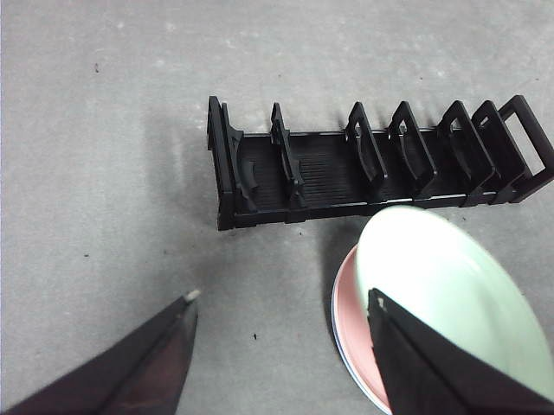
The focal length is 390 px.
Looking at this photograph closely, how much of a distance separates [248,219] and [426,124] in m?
0.310

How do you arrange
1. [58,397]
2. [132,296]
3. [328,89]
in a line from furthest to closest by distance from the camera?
[328,89]
[132,296]
[58,397]

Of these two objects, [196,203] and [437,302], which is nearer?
[437,302]

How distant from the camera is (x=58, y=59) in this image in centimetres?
48.6

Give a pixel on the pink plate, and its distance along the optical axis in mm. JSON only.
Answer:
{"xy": [345, 298], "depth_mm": 395}

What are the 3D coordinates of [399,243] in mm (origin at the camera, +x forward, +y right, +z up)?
(391, 115, -35)

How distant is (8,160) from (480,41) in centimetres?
72.5

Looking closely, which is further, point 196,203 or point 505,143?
point 505,143

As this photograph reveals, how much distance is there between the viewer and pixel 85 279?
372 millimetres

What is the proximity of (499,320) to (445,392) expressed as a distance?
351 mm

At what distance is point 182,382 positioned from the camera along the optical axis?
110mm

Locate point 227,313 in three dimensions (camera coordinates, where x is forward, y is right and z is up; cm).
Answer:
(38.4, -5.5, -10.3)

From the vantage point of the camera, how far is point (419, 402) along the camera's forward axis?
0.282ft

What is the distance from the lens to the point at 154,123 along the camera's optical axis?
0.470 meters

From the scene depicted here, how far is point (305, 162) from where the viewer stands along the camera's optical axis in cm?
48.2

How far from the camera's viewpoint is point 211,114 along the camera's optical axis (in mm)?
402

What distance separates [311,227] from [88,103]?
0.981 ft

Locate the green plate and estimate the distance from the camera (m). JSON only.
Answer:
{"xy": [441, 277], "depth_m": 0.390}

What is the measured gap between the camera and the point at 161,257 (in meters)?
0.397
